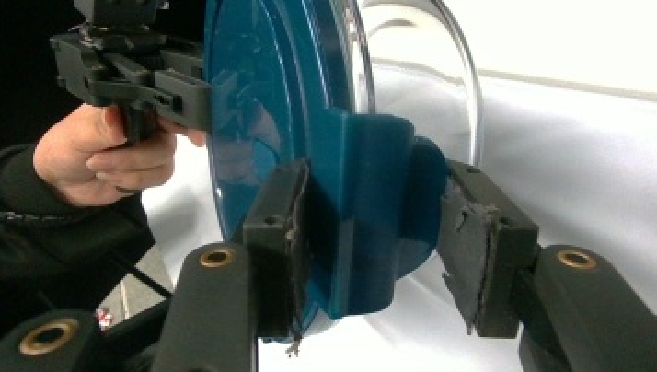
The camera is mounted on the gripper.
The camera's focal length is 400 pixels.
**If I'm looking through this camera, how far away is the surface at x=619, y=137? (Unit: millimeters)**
194

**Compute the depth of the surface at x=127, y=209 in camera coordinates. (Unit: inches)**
15.2

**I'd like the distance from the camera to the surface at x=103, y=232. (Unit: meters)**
0.377

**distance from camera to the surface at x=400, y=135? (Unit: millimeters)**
86

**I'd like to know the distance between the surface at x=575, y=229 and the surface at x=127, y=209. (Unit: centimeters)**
36.7

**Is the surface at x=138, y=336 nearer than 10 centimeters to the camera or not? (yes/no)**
Yes.

